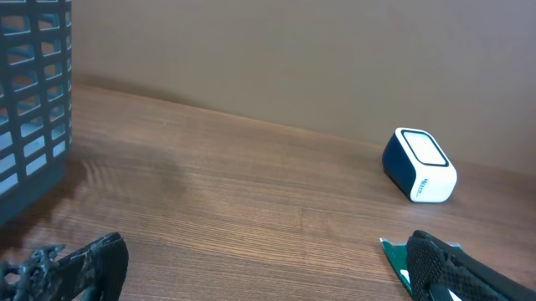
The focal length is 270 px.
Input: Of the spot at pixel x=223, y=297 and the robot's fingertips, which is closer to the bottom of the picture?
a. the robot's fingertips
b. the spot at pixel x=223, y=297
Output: b.
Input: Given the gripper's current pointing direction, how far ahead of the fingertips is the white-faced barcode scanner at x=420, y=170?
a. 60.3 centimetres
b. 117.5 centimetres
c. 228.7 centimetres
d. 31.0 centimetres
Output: d.
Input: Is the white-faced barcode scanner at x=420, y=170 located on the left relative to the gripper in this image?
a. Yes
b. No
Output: b.
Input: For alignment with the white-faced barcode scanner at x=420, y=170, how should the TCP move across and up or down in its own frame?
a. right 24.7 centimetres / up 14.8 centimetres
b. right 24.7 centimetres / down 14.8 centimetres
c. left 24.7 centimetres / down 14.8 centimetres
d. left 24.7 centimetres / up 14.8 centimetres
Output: b.
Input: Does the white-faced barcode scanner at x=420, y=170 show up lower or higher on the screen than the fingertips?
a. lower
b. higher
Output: b.
